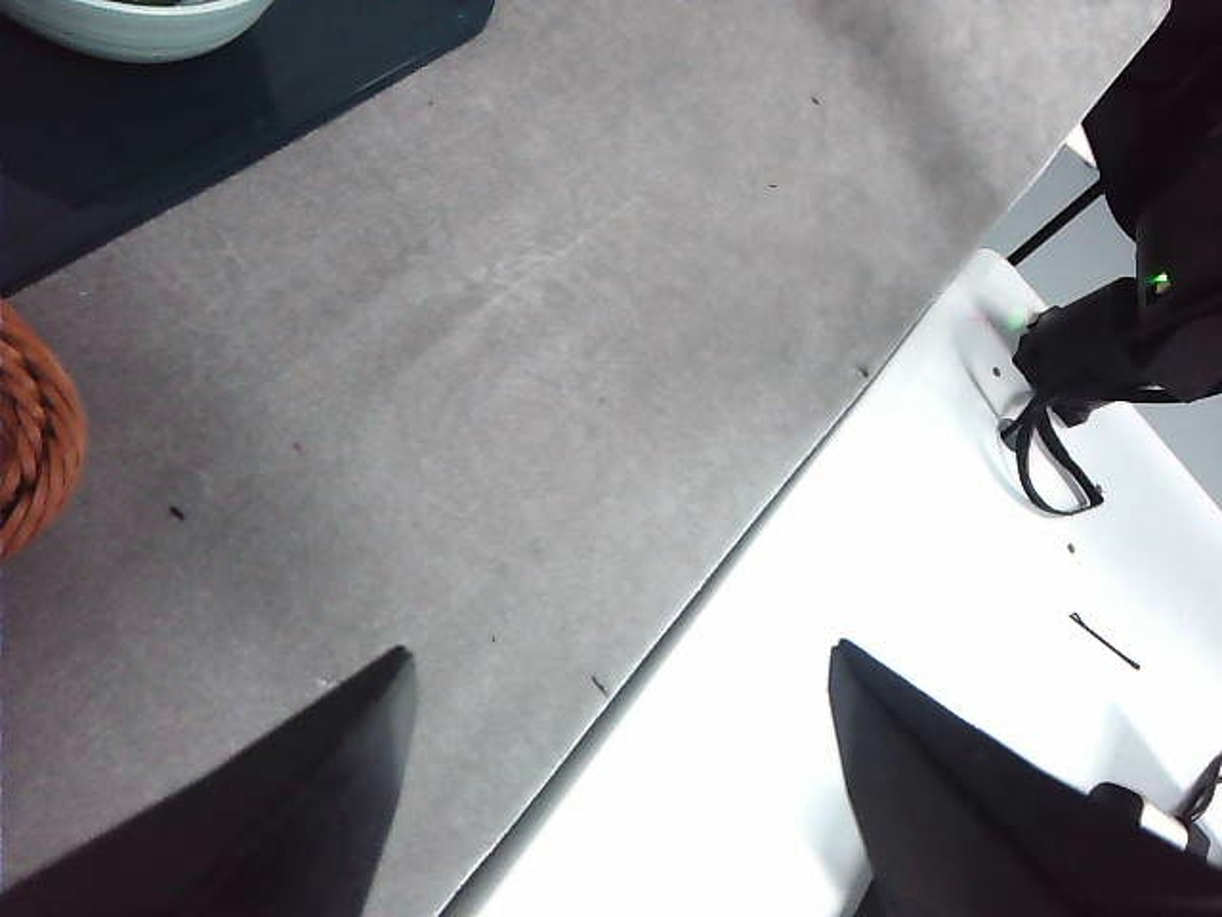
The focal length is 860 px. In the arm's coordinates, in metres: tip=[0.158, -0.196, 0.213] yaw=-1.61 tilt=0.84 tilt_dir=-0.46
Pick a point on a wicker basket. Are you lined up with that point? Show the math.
Wicker basket: at (44, 438)
Spot straight below the gripper: (383, 755)
Error right in the picture ≈ -0.100 m
Error up in the picture ≈ 0.067 m
Picture right, in the arm's axes = (cos(yaw), sin(yaw)) = (cos(-1.61), sin(-1.61)) = (-0.039, -0.999)
Picture up, in the arm's axes = (-sin(yaw), cos(yaw)) = (0.999, -0.039)
Move = error right × picture right + error up × picture up = -0.100 × (-0.039, -0.999) + 0.067 × (0.999, -0.039) = (0.071, 0.097) m
Target = tip + move = (0.158, -0.196) + (0.071, 0.097) = (0.229, -0.099) m
Length of the move = √(0.071² + 0.097²) = 0.120 m
Lined up (within 0.02 m)? 0.120 ≥ 0.02, so no
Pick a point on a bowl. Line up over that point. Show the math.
Bowl: at (111, 29)
Spot straight below the gripper: (383, 755)
Error right in the picture ≈ -0.119 m
Error up in the picture ≈ 0.225 m
Picture right, in the arm's axes = (cos(yaw), sin(yaw)) = (cos(-1.61), sin(-1.61)) = (-0.039, -0.999)
Picture up, in the arm's axes = (-sin(yaw), cos(yaw)) = (0.999, -0.039)
Move = error right × picture right + error up × picture up = -0.119 × (-0.039, -0.999) + 0.225 × (0.999, -0.039) = (0.229, 0.110) m
Target = tip + move = (0.158, -0.196) + (0.229, 0.110) = (0.387, -0.086) m
Length of the move = √(0.229² + 0.110²) = 0.254 m
Already lined up (within 0.02 m)? 0.254 ≥ 0.02, so no
